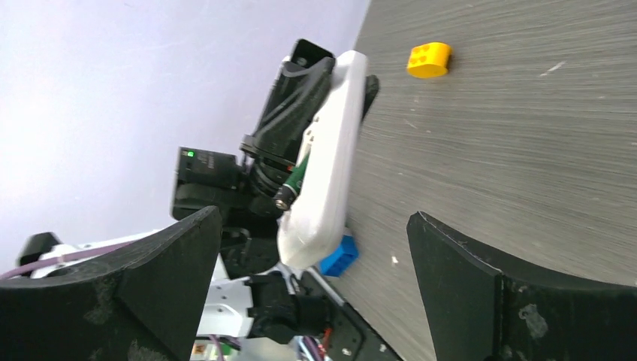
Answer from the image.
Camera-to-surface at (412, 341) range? 40 cm
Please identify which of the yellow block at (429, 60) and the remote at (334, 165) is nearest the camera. the remote
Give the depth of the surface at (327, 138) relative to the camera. 16 cm
